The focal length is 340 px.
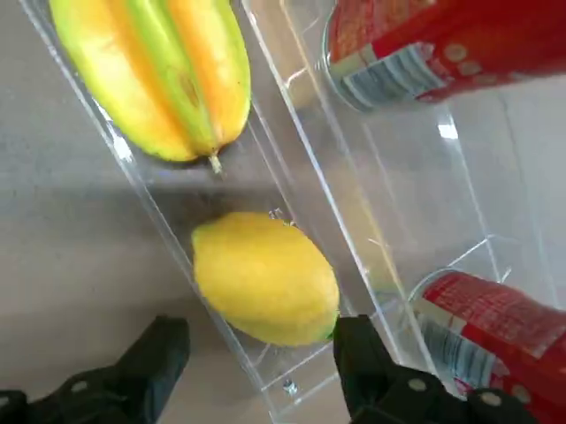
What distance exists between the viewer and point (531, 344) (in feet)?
0.374

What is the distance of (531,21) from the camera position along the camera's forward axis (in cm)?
6.9

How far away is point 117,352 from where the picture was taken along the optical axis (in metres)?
0.202

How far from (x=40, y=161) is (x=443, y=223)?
270mm

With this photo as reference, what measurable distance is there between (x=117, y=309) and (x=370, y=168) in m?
0.185

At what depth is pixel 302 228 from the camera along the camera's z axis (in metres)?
0.229

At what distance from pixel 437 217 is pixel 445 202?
0.53 inches

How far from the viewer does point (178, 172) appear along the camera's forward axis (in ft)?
0.654

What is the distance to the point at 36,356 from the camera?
0.188m

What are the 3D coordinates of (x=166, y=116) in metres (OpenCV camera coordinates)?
(-0.051, -0.043, 0.147)

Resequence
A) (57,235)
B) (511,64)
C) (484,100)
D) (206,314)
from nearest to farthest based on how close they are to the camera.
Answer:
(511,64), (57,235), (206,314), (484,100)

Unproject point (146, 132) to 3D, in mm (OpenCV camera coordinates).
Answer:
(-62, -37, 151)

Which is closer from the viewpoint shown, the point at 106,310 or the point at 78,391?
the point at 78,391

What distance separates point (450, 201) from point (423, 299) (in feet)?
0.446

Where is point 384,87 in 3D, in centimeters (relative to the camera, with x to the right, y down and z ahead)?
(3.3, -4.4, 11.6)

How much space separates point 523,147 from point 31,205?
0.354 meters

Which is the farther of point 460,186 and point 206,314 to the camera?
point 460,186

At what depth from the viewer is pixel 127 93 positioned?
14.2 cm

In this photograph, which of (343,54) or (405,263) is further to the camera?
(405,263)

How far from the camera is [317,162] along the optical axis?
22.6cm

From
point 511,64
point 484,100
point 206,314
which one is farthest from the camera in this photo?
point 484,100

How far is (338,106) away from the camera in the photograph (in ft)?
0.741
